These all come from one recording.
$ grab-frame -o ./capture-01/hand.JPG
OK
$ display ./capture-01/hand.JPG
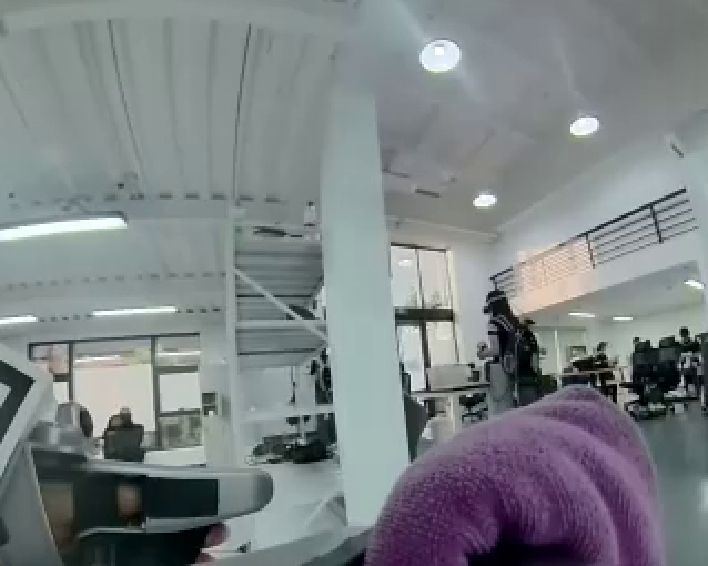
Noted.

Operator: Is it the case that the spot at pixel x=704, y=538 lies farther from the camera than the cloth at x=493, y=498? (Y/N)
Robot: Y
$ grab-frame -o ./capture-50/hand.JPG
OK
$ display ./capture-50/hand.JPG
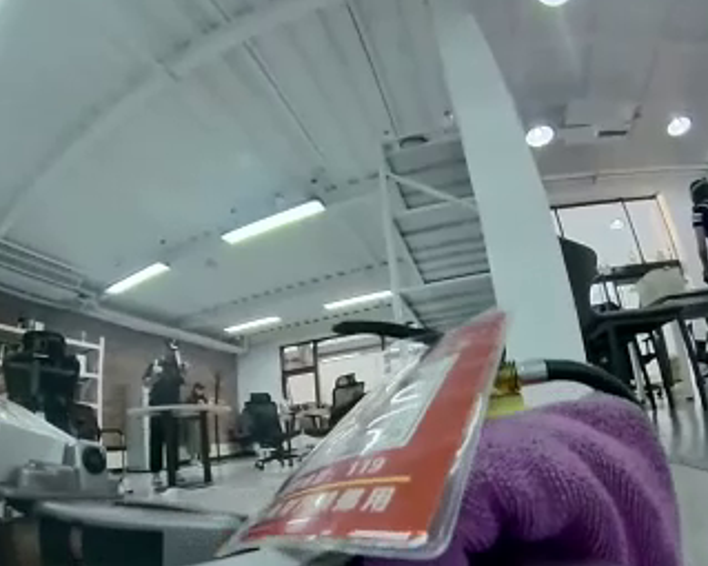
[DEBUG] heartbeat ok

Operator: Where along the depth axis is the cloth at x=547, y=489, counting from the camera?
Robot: ~6 cm
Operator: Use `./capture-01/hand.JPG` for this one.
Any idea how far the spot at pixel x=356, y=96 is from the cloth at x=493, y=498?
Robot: ~207 cm
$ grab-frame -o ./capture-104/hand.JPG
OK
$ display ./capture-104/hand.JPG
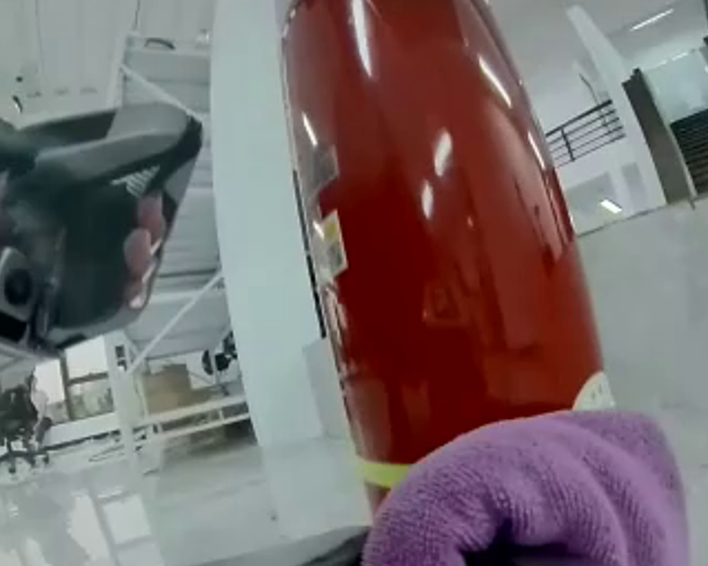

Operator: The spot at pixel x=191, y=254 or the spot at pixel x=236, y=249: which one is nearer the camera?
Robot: The spot at pixel x=236, y=249
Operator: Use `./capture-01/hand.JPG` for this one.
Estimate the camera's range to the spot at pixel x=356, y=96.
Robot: ~183 cm
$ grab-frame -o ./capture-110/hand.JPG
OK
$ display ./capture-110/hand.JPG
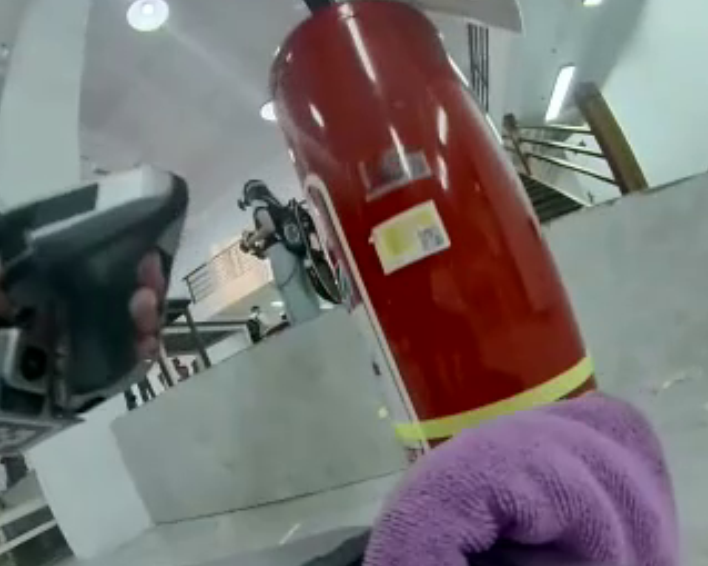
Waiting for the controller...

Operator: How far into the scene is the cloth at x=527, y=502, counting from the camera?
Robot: ~6 cm
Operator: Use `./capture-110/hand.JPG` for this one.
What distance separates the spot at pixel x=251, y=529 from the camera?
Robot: ~46 cm
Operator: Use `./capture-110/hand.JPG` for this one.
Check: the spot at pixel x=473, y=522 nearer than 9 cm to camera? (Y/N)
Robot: Y
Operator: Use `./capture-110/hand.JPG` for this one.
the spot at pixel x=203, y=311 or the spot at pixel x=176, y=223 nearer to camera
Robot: The spot at pixel x=176, y=223
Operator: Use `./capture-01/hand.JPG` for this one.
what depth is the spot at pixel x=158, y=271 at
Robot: ~449 cm
